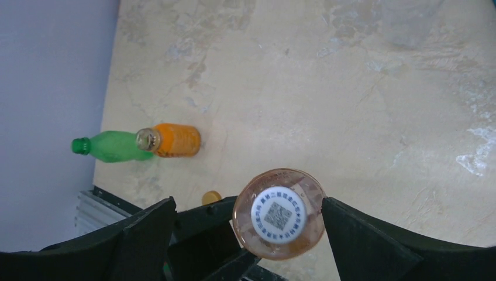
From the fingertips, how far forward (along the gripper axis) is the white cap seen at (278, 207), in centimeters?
0.8
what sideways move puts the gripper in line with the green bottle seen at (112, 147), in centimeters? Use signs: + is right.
-25.3
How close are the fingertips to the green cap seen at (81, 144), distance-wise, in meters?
0.408
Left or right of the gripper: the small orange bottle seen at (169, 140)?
left
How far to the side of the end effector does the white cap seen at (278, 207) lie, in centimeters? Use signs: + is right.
1.9
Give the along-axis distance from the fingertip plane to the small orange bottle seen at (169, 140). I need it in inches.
9.6
